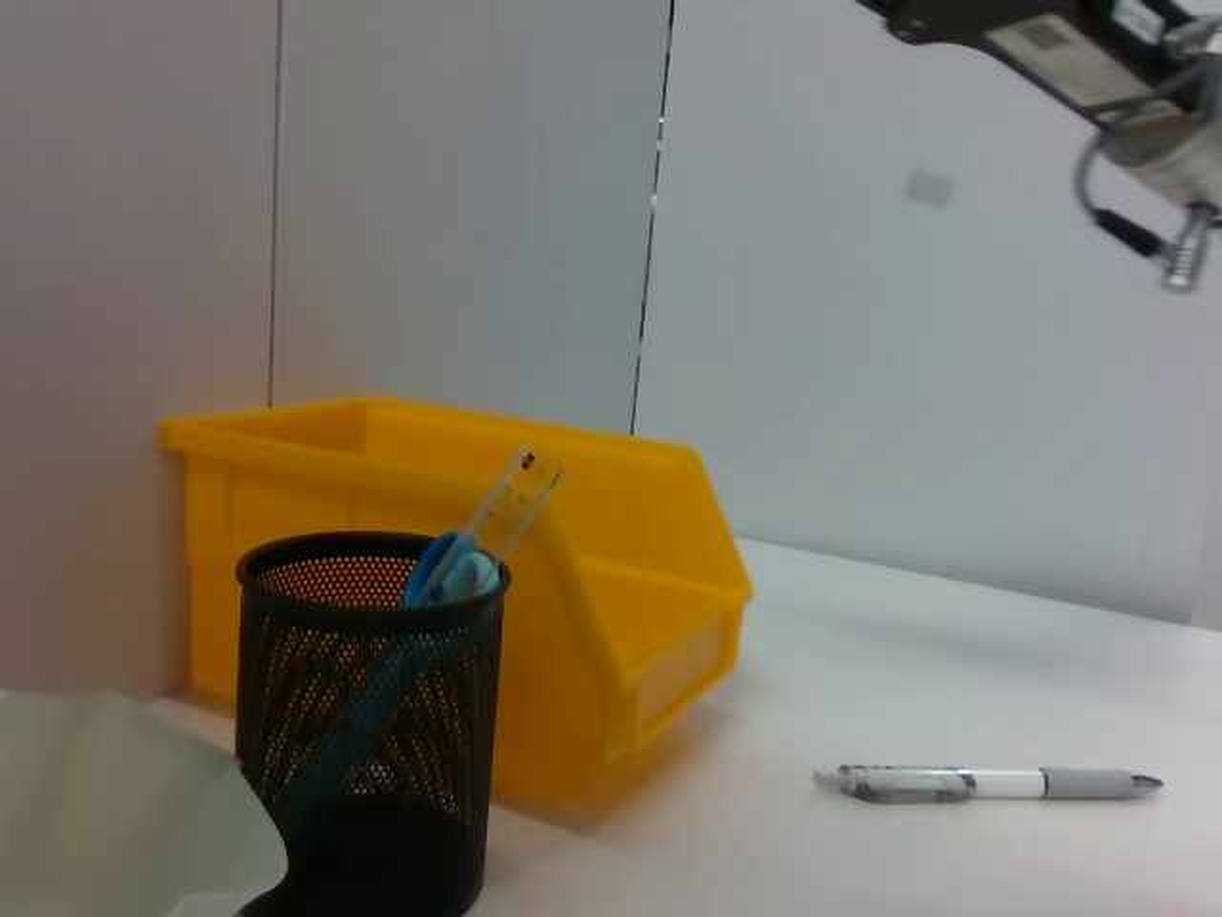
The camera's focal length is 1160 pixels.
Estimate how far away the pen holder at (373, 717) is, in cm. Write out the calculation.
Actual size ≈ 7.5 cm
Edge pixels: (238, 723), (493, 728)
Size in pixels = √((493 - 238)² + (728 - 723)²) = 255 px
Distance = focal length · actual size / size in pixels = 1160 · 7.5 / 255 = 34.1 cm
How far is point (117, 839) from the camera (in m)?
0.333
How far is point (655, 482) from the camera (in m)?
0.523
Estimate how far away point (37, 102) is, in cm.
40.6
